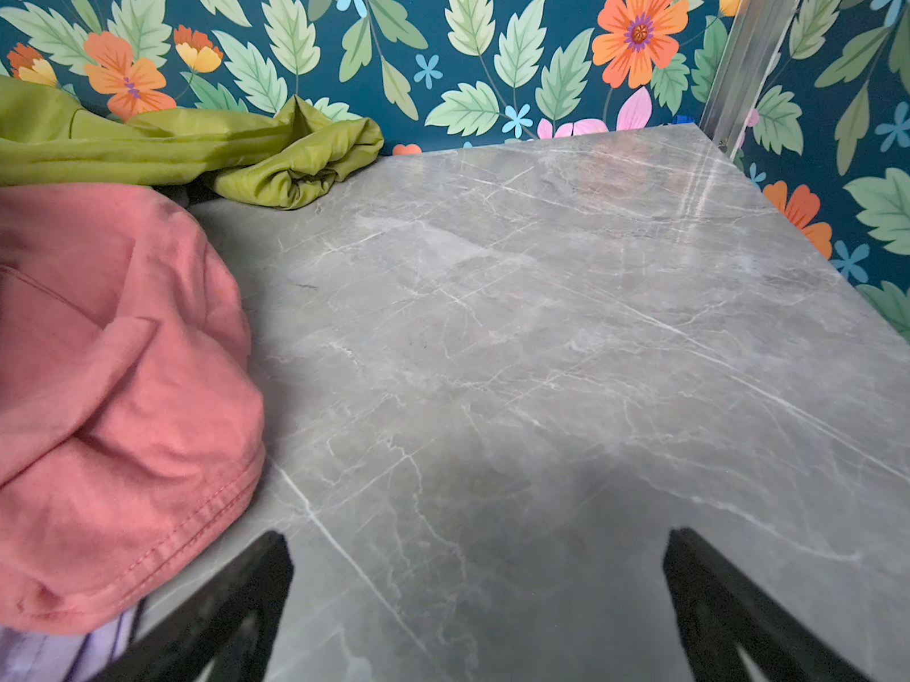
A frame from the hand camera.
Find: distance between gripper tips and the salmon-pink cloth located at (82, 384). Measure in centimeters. around 19.3 centimetres
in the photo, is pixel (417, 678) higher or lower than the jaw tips lower
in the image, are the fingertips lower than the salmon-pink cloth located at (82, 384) yes
